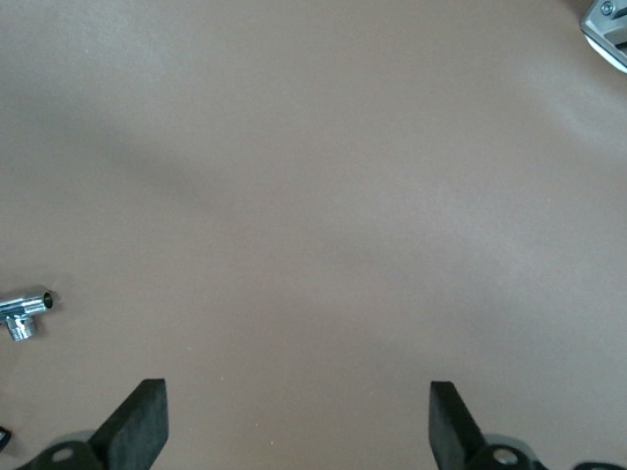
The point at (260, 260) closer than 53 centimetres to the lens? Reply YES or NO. YES.
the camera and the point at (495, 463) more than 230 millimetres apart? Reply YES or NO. NO.
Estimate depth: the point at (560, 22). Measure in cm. 39 centimetres.
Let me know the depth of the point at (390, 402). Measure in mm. 445 millimetres.
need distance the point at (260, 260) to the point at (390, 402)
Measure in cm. 20 centimetres.
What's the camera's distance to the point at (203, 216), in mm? 395 millimetres.
